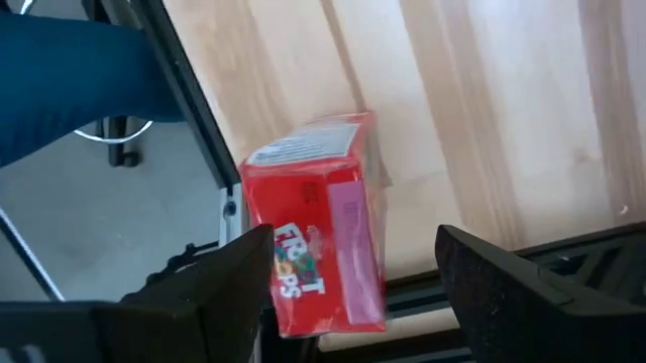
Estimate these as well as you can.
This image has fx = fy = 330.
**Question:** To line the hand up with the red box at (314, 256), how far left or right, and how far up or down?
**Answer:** 1.4 centimeters to the left and 0.9 centimeters down, roughly.

